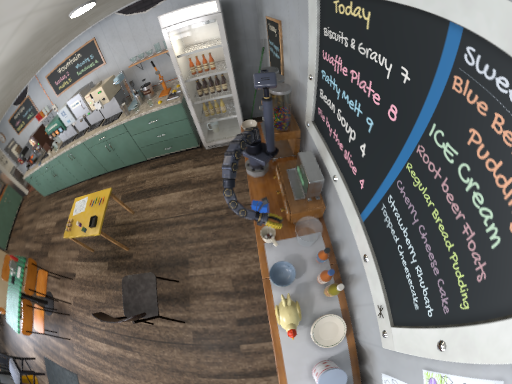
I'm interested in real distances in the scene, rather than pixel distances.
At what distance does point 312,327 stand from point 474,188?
870 millimetres

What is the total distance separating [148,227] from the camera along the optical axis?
2139 mm

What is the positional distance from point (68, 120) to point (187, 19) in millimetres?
2333

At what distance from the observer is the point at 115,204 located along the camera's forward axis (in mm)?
2410

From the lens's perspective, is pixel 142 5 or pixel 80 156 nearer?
pixel 142 5

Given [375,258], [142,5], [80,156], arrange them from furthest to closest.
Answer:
[80,156]
[142,5]
[375,258]

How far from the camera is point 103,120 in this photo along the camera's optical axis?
2202 mm

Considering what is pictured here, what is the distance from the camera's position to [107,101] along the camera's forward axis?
1.848 meters

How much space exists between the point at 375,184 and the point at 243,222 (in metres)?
1.654

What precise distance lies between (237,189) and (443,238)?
214.0 cm

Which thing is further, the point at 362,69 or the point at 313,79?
the point at 313,79

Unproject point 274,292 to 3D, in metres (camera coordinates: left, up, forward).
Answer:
(-0.095, -0.515, 0.903)

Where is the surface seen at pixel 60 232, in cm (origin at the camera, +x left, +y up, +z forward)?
(360.1, -74.6, 223.0)

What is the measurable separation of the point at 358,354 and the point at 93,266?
118.63 inches

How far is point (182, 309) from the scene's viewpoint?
1.580 m

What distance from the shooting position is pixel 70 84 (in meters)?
1.714

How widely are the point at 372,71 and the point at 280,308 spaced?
97.7cm

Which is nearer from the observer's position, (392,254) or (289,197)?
(392,254)

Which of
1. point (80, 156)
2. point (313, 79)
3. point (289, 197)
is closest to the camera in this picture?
point (313, 79)

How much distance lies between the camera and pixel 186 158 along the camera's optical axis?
2725 millimetres

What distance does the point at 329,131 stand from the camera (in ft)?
2.624

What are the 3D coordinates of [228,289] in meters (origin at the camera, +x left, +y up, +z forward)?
(0.261, -0.924, 1.675)

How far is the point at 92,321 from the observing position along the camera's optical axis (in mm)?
1435
